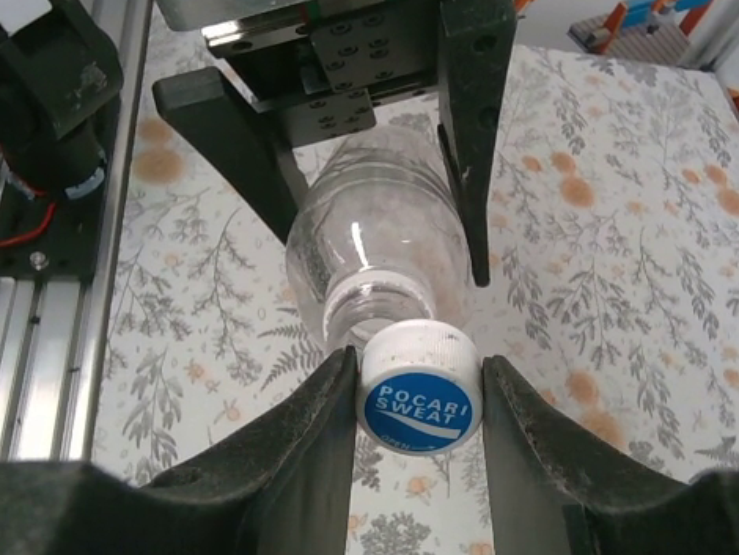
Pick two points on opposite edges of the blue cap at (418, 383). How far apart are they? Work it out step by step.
Real span ≈ 3.2 cm
Endpoints: (414, 317), (424, 455)
Apparent span = √((424 − 414)² + (455 − 317)²) = 138 px
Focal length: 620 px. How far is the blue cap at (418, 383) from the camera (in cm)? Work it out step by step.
Depth = focal length × real span ÷ apparent span = 620 × 3.2 ÷ 138 = 14.4 cm
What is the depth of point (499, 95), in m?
0.206
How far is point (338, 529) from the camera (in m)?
0.117
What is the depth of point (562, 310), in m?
0.564
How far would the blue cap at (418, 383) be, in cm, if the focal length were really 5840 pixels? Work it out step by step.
Depth = focal length × real span ÷ apparent span = 5840 × 3.2 ÷ 138 = 135.4 cm
